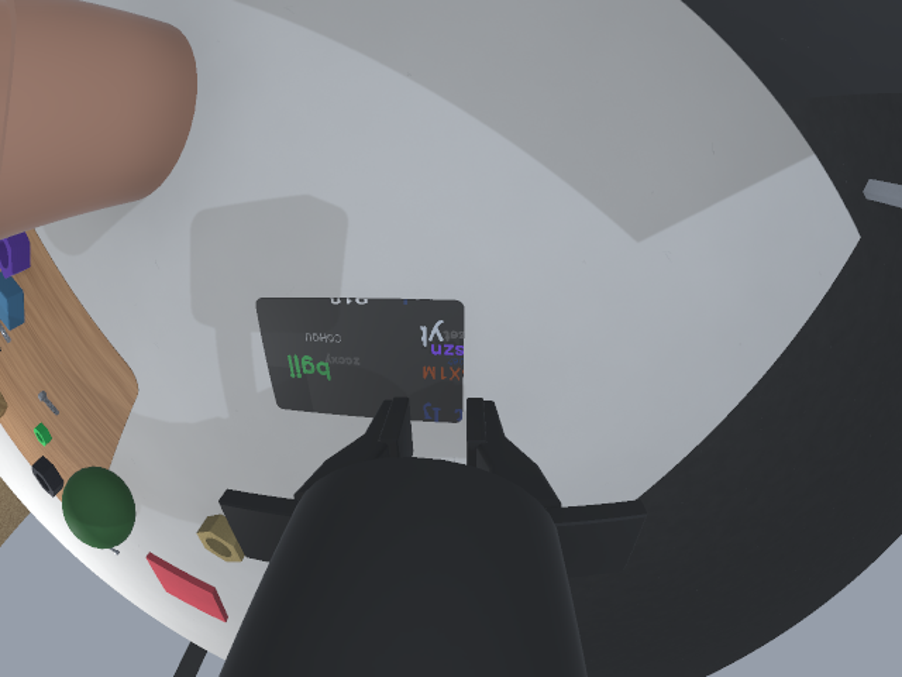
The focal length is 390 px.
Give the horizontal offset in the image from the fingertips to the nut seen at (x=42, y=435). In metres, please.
left 0.376 metres
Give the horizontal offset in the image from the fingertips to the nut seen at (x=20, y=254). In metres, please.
left 0.277 metres
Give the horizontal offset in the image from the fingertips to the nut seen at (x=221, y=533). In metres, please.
left 0.147 metres
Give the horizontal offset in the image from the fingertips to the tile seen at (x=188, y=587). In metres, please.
left 0.263 metres
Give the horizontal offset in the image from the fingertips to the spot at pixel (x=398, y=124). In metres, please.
left 0.014 metres
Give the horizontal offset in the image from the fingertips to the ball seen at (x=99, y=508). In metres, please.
left 0.242 metres
